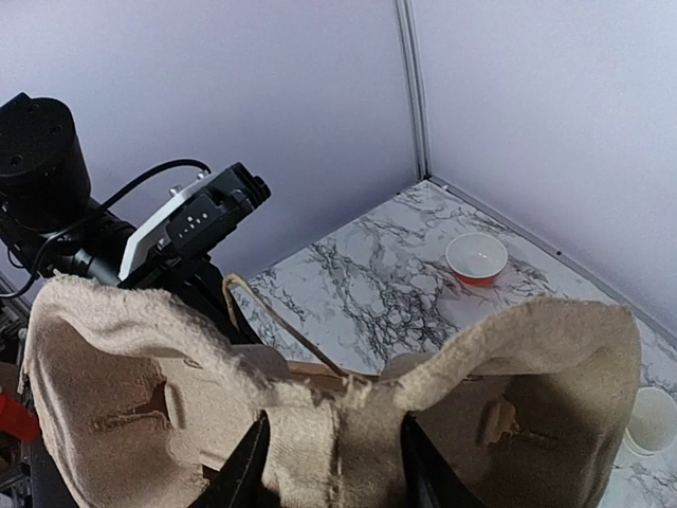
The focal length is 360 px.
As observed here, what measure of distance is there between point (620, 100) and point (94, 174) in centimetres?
89.9

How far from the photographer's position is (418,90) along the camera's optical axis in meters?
0.823

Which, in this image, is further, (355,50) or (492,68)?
(355,50)

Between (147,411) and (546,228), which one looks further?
(546,228)

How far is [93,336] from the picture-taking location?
84 millimetres

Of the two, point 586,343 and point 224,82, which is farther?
point 224,82

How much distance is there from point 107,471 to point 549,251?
2.616 ft

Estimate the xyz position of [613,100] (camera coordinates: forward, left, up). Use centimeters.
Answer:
(41.3, -43.9, 23.4)

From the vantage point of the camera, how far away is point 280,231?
0.859m

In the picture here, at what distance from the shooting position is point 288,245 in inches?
35.10

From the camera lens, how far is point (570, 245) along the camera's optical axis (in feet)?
2.095

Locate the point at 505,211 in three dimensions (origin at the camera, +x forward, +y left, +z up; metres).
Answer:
(0.783, -0.409, 0.093)

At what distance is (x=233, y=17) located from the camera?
0.555m

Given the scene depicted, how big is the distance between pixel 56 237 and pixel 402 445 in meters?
0.215

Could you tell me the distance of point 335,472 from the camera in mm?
63

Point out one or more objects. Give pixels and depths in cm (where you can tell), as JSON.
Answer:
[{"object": "orange-banded bowl", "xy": [476, 257], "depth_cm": 66.9}, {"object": "carrier", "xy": [139, 361]}]

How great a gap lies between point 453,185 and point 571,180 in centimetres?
36.7

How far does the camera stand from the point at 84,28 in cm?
43.2
